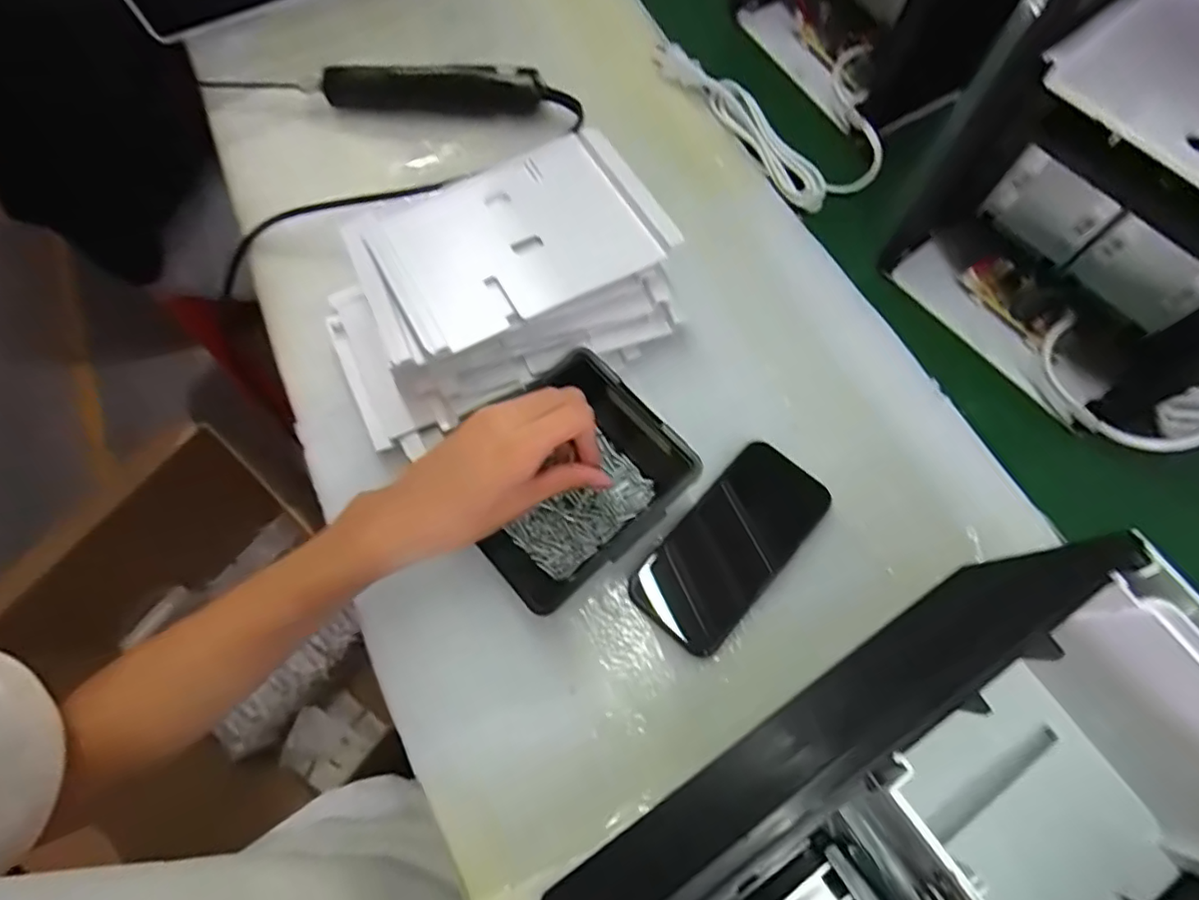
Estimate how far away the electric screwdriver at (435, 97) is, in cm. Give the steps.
Edges: (320, 79), (578, 101)
Real size parallel to the image plane: about 22.8 cm
Size in pixels = sqrt((578 - 320)^2 + (101 - 79)^2) = 259 px
Focal length: about 610 px
Distance = focal length * real size / size in pixels = 610 * 22.8 / 259 = 53.7 cm
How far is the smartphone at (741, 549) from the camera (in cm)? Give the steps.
Edges: (799, 467), (661, 628)
Real size parallel to the image plane: about 14.4 cm
Size in pixels = sqrt((799 - 661)^2 + (628 - 467)^2) = 212 px
Distance = focal length * real size / size in pixels = 610 * 14.4 / 212 = 41.4 cm
